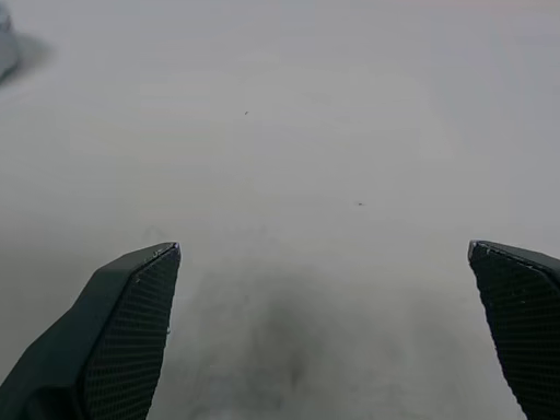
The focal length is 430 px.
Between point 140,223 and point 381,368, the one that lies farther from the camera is point 140,223.
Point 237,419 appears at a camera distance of 119 mm.
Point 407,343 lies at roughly 136 mm from the camera.
